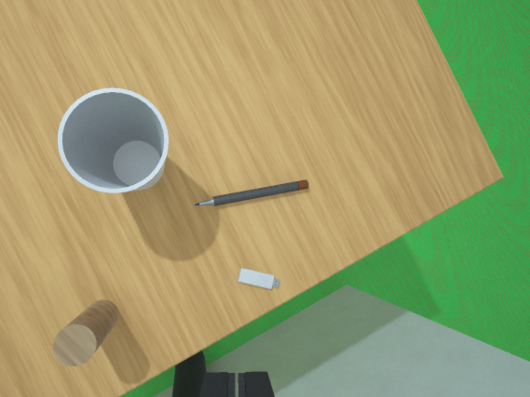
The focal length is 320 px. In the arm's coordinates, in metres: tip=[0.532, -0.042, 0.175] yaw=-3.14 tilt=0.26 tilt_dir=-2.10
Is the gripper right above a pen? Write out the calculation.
Pen: at (255, 193)
Going straight down, the gripper lands at: (206, 273)
Offset right in the picture ~ 0.051 m
Offset up in the picture ~ 0.081 m
Picture right, in the arm's axes = (cos(yaw), sin(yaw)) = (cos(-3.14), sin(-3.14)) = (-1.000, -0.002)
Picture up, in the arm's axes = (-sin(yaw), cos(yaw)) = (0.002, -1.000)
Move = offset right * picture right + offset up * picture up = 0.051 * (-1.000, -0.002) + 0.081 * (0.002, -1.000) = (-0.051, -0.081) m
Target = tip + move = (0.532, -0.042) + (-0.051, -0.081) = (0.481, -0.123) m
Distance to move = sqrt((-0.051)**2 + (-0.081)**2) = 0.096 m
Lined up (within 0.02 m)? 0.096 >= 0.02, so no
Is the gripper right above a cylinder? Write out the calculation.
Cylinder: at (85, 333)
Going straight down, the gripper lands at: (206, 273)
Offset right in the picture ~ -0.094 m
Offset up in the picture ~ -0.029 m
Picture right, in the arm's axes = (cos(yaw), sin(yaw)) = (cos(-3.14), sin(-3.14)) = (-1.000, -0.002)
Picture up, in the arm's axes = (-sin(yaw), cos(yaw)) = (0.002, -1.000)
Move = offset right * picture right + offset up * picture up = -0.094 * (-1.000, -0.002) + (-0.029) * (0.002, -1.000) = (0.094, 0.029) m
Target = tip + move = (0.532, -0.042) + (0.094, 0.029) = (0.626, -0.013) m
Distance to move = sqrt(0.094**2 + 0.029**2) = 0.098 m
Lined up (within 0.02 m)? 0.098 >= 0.02, so no
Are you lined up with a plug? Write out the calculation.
Plug: at (257, 278)
Going straight down, the gripper lands at: (206, 273)
Offset right in the picture ~ 0.053 m
Offset up in the picture ~ -0.006 m
Picture right, in the arm's axes = (cos(yaw), sin(yaw)) = (cos(-3.14), sin(-3.14)) = (-1.000, -0.002)
Picture up, in the arm's axes = (-sin(yaw), cos(yaw)) = (0.002, -1.000)
Move = offset right * picture right + offset up * picture up = 0.053 * (-1.000, -0.002) + (-0.006) * (0.002, -1.000) = (-0.053, 0.006) m
Target = tip + move = (0.532, -0.042) + (-0.053, 0.006) = (0.479, -0.036) m
Distance to move = sqrt((-0.053)**2 + 0.006**2) = 0.053 m
Lined up (within 0.02 m)? 0.053 >= 0.02, so no
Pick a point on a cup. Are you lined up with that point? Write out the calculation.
Cup: at (114, 141)
Going straight down, the gripper lands at: (206, 273)
Offset right in the picture ~ -0.087 m
Offset up in the picture ~ 0.130 m
Picture right, in the arm's axes = (cos(yaw), sin(yaw)) = (cos(-3.14), sin(-3.14)) = (-1.000, -0.002)
Picture up, in the arm's axes = (-sin(yaw), cos(yaw)) = (0.002, -1.000)
Move = offset right * picture right + offset up * picture up = -0.087 * (-1.000, -0.002) + 0.130 * (0.002, -1.000) = (0.087, -0.130) m
Target = tip + move = (0.532, -0.042) + (0.087, -0.130) = (0.619, -0.172) m
Distance to move = sqrt(0.087**2 + (-0.130)**2) = 0.156 m
Lined up (within 0.02 m)? 0.156 >= 0.02, so no
